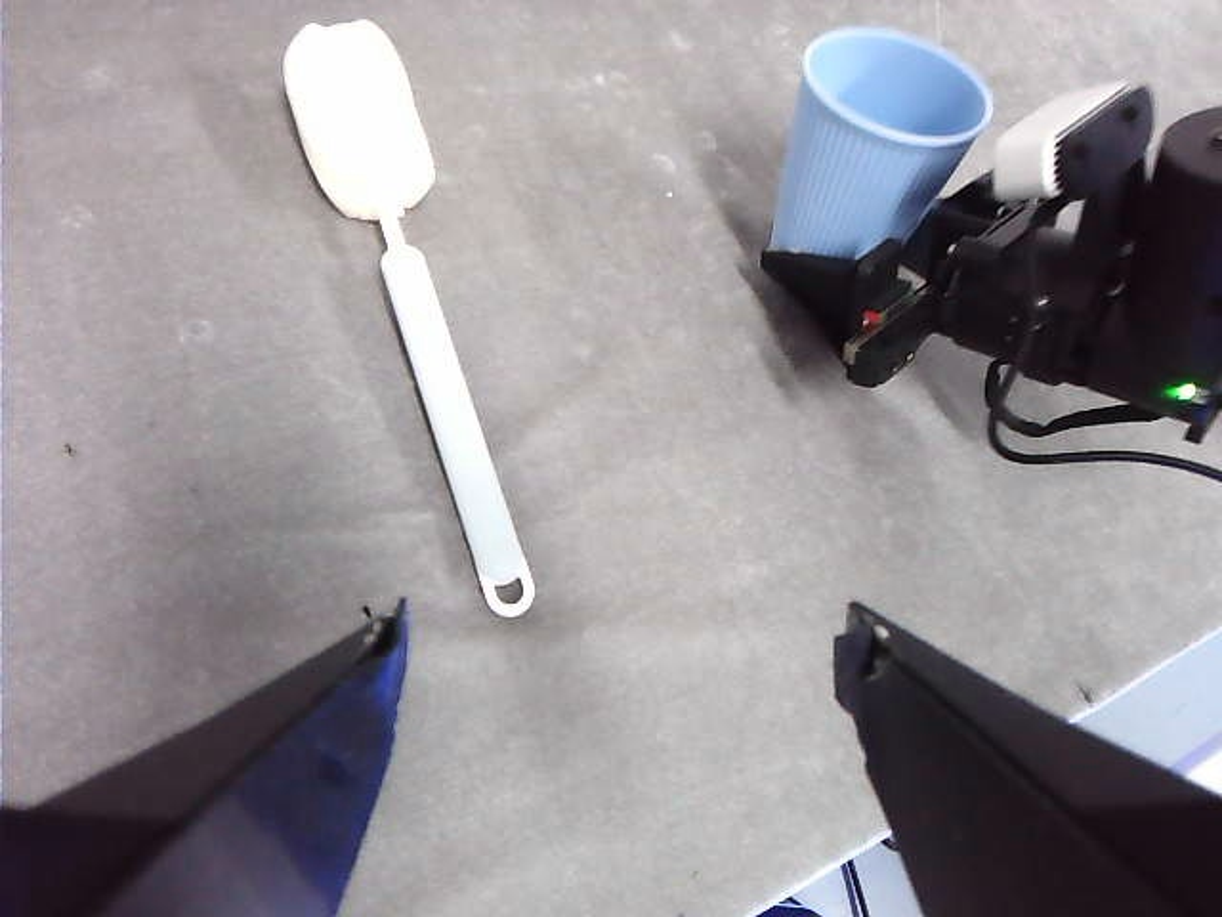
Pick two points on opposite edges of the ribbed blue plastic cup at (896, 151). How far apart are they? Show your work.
True size: about 6.9 cm
Edge pixels: (792, 131), (957, 163)
Size in the image = sqrt((957 - 792)^2 + (163 - 131)^2) = 168 px
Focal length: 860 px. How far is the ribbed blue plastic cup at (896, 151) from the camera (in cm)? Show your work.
Depth = focal length * true size / size in the image = 860 * 6.9 / 168 = 35.3 cm
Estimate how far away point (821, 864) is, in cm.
32.7
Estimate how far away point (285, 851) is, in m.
0.093
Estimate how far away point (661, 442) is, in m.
0.397
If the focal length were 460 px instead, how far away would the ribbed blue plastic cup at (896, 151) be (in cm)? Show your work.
Depth = focal length * true size / size in the image = 460 * 6.9 / 168 = 18.9 cm
